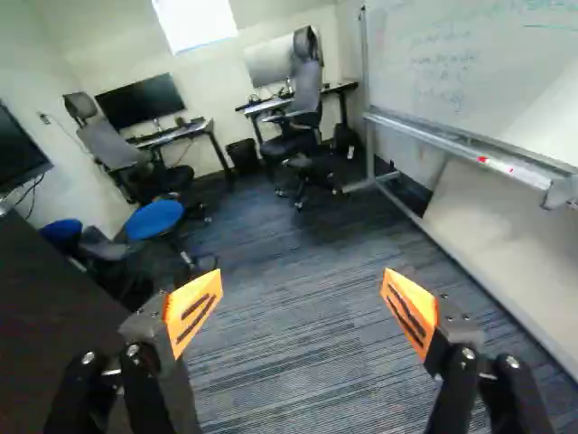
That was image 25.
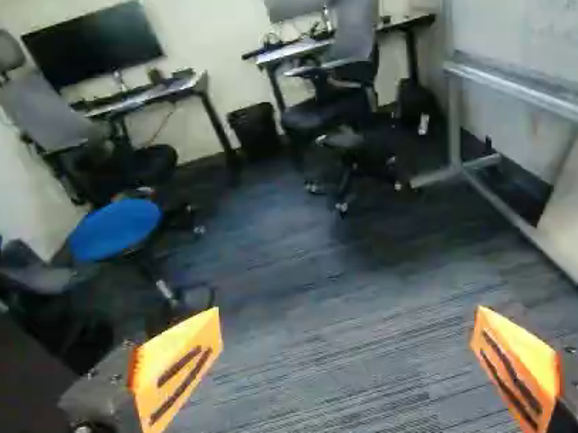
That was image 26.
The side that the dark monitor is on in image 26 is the left.
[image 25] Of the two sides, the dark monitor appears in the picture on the left.
